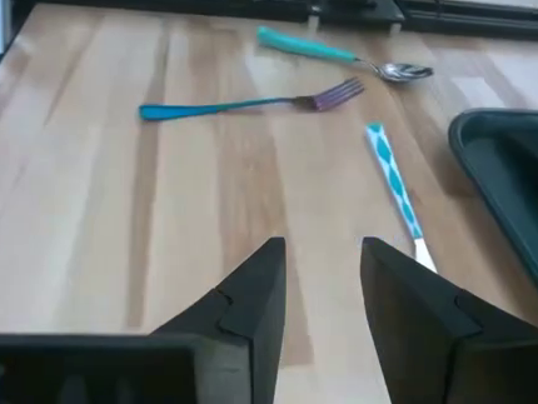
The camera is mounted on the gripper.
Quick one: depth of the fork seen at (318, 103), in cm? Number only.
38
